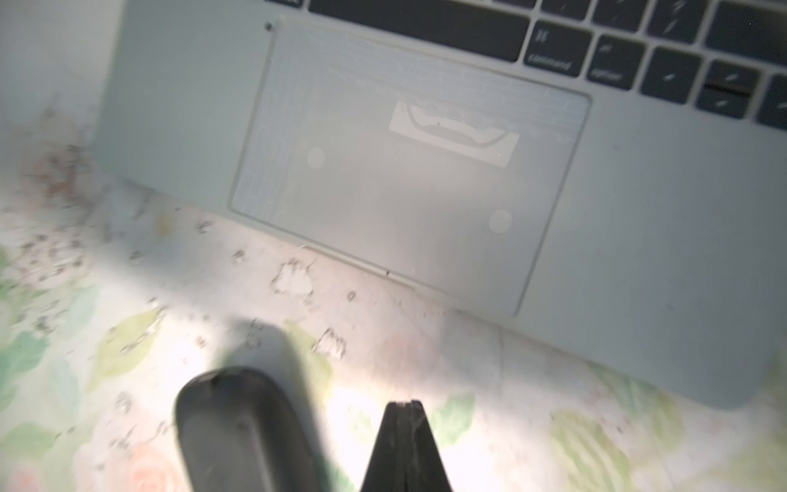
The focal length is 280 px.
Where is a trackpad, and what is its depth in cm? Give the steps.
Location: (408, 152)
Edges: (251, 128), (552, 208)
Size in the image = √((552 - 251)² + (208 - 128)²) = 311 px
Actual size ≈ 14.4 cm
Distance from the camera = focal length × actual size / size in the image = 280 × 14.4 / 311 = 13.0 cm
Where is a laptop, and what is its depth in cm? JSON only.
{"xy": [534, 156], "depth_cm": 11.4}
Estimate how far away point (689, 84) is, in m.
0.102
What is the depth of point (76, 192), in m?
0.161
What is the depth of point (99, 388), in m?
0.162
